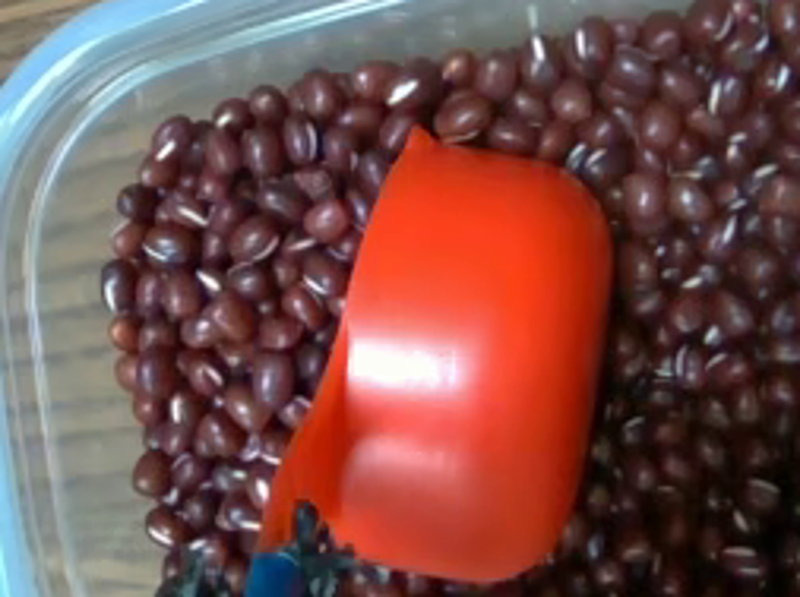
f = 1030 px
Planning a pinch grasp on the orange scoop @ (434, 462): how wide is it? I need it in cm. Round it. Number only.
4

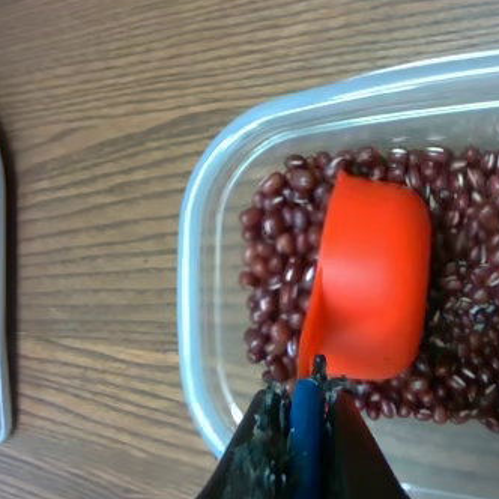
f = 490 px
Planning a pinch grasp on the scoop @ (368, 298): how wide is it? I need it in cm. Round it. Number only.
3

